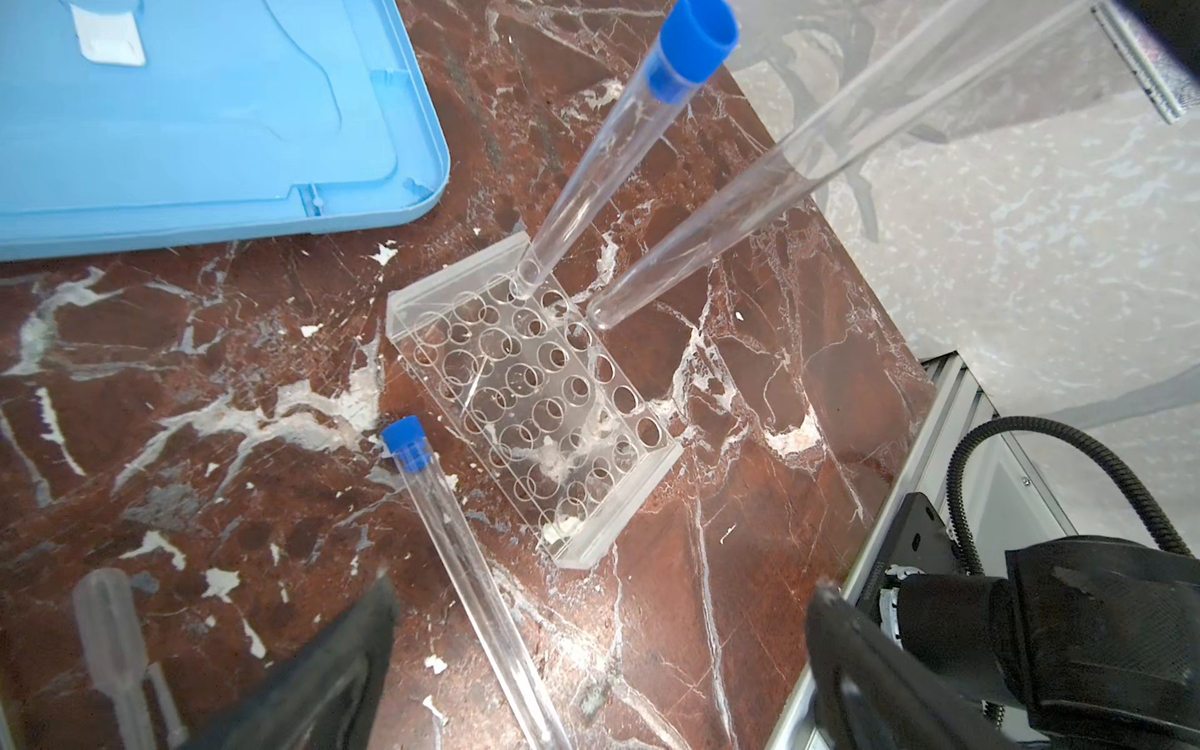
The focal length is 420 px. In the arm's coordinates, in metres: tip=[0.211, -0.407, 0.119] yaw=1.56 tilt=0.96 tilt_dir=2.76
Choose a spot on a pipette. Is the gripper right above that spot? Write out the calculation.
Pipette: pixel (110, 624)
Spot straight below the gripper: (477, 593)
Error right in the image ≈ -0.114 m
Error up in the image ≈ -0.005 m
Image right, in the arm's axes = (cos(yaw), sin(yaw)) = (cos(1.56), sin(1.56)) = (0.011, 1.000)
Image up, in the arm's axes = (-sin(yaw), cos(yaw)) = (-1.000, 0.011)
Move = error right × image right + error up × image up = -0.114 × (0.011, 1.000) + (-0.005) × (-1.000, 0.011) = (0.004, -0.114) m
Target = tip + move = (0.211, -0.407) + (0.004, -0.114) = (0.215, -0.521) m
Distance to move = √(0.004² + (-0.114)²) = 0.114 m
Lined up (within 0.02 m)? 0.114 ≥ 0.02, so no
